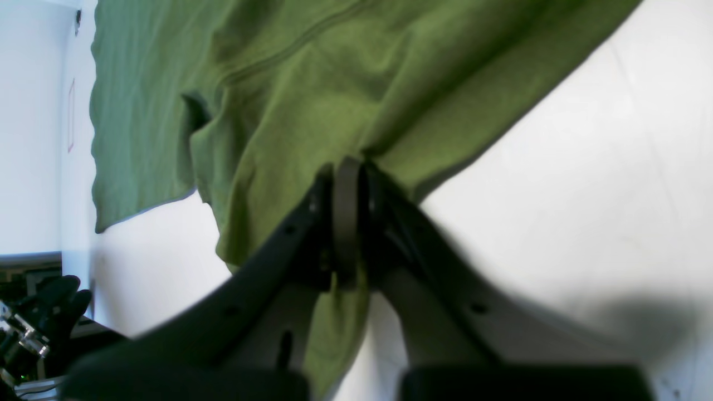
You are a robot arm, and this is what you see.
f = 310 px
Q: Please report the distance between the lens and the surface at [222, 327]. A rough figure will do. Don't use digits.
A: Fifty-five millimetres
